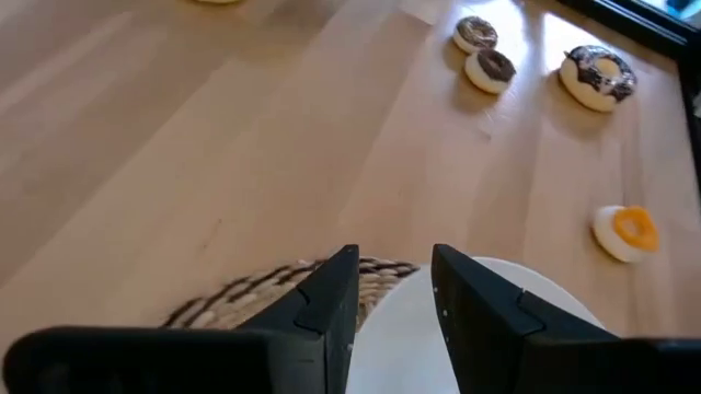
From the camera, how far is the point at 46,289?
18.9 cm

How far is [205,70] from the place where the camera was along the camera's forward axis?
0.927 feet

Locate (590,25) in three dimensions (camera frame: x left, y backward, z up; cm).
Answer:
(-34.0, -50.2, 25.2)

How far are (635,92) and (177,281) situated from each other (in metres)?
0.550

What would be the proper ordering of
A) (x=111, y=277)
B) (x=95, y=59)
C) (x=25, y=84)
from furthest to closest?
(x=95, y=59) → (x=25, y=84) → (x=111, y=277)

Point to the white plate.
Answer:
(438,350)

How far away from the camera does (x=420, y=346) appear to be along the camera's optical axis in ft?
0.707

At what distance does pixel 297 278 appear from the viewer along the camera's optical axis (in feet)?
0.725

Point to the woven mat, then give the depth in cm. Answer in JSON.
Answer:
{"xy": [236, 296], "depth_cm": 20.7}

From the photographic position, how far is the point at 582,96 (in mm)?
382

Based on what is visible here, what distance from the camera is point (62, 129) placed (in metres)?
0.230

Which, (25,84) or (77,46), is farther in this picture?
(77,46)

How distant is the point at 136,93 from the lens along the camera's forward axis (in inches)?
10.10

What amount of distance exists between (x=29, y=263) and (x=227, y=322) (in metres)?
0.112

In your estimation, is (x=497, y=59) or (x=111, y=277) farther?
(x=497, y=59)

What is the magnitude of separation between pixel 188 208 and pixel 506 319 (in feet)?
0.703

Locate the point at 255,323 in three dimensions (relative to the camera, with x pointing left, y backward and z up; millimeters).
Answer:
(17, -61, -21)

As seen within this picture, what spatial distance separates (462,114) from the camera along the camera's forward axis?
13.38 inches

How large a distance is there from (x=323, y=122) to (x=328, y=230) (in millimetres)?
96
